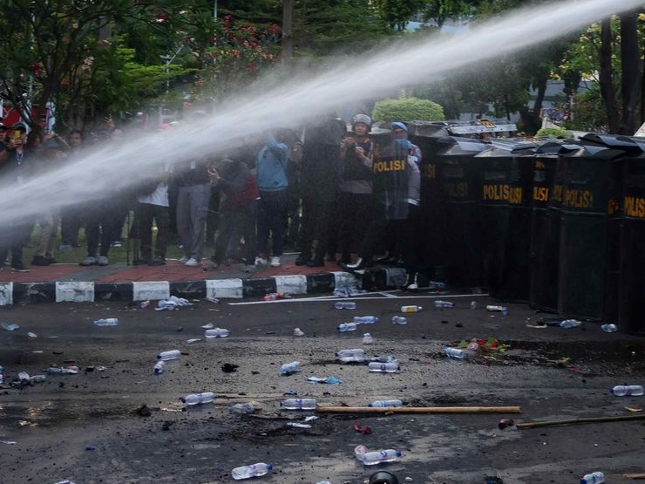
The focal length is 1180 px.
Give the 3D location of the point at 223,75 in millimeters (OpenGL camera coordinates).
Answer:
(-1999, 3364, -23739)

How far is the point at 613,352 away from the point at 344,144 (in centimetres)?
516

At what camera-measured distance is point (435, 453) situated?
6.33m

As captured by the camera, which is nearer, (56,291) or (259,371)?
(259,371)

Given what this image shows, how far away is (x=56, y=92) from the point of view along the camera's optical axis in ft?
53.3

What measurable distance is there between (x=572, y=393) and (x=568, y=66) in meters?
29.0

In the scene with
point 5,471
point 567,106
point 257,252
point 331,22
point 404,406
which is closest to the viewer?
point 5,471

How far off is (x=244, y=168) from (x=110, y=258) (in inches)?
89.3

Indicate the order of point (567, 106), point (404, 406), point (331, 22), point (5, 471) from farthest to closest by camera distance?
1. point (567, 106)
2. point (331, 22)
3. point (404, 406)
4. point (5, 471)

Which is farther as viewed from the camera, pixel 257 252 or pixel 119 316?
pixel 257 252

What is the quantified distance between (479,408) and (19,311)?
585 centimetres

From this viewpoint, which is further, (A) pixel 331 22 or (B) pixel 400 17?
(B) pixel 400 17

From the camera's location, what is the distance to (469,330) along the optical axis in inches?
409

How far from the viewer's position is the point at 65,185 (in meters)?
13.7

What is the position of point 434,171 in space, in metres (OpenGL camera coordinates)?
(1.25, 0.79, -13.27)

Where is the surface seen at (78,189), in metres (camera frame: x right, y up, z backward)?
(-2.89, 0.62, -13.90)

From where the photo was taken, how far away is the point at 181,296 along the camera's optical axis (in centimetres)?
1255

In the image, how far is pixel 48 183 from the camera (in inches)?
530

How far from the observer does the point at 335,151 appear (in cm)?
1361

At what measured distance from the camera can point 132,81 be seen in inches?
670

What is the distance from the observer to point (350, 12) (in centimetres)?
2932

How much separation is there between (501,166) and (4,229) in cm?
568

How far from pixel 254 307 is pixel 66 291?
2.03 metres
